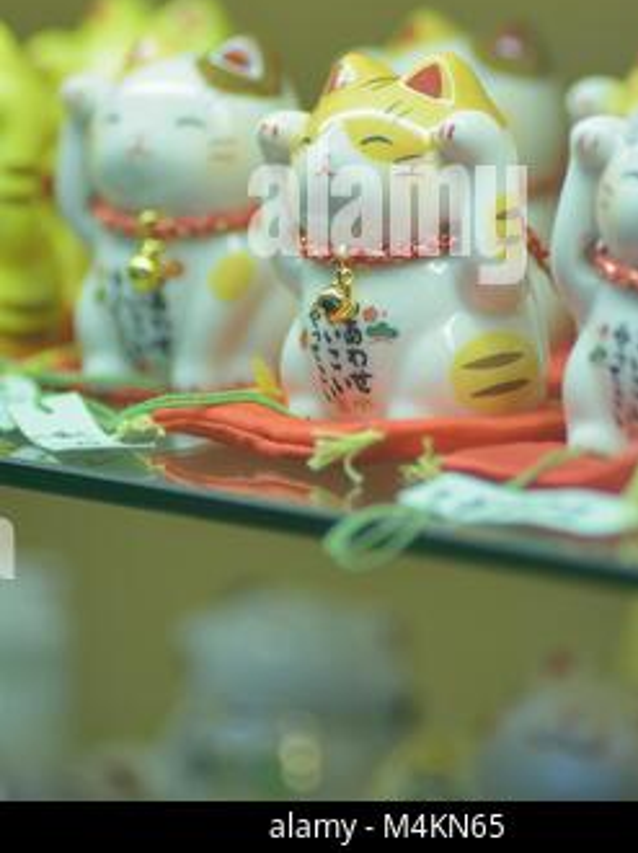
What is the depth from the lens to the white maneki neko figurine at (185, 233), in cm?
101.0
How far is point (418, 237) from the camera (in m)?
0.964
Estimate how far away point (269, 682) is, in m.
1.049
